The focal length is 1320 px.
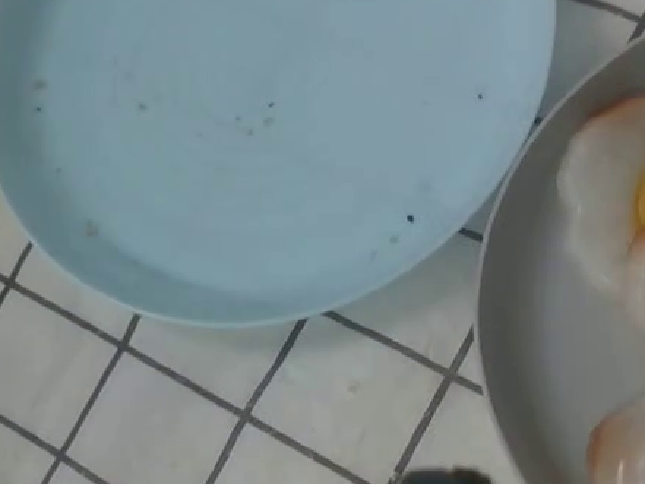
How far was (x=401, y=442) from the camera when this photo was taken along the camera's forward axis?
39.1 cm

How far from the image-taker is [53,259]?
413 millimetres

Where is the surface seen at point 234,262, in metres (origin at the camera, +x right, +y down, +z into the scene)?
(-0.028, 0.006, 0.419)

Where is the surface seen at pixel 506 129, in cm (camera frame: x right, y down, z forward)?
(5.4, -3.3, 40.4)

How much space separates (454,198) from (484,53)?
48mm

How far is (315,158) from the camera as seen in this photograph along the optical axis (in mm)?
422

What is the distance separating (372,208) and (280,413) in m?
0.069

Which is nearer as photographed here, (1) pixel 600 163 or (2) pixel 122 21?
(1) pixel 600 163

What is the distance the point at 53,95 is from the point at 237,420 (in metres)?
0.133

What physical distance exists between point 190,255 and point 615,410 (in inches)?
5.34

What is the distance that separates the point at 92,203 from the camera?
1.428 feet

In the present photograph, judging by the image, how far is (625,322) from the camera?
1.262 feet

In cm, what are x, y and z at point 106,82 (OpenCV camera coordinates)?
(-7.3, -5.5, 44.7)

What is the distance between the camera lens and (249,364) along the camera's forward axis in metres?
0.408

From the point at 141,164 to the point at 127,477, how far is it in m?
0.103

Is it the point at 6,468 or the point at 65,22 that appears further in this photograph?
the point at 65,22

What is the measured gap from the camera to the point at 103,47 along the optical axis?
45.2cm

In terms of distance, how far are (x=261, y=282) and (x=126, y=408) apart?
0.058 metres

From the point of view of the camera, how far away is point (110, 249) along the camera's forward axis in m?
0.428

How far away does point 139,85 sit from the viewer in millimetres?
444
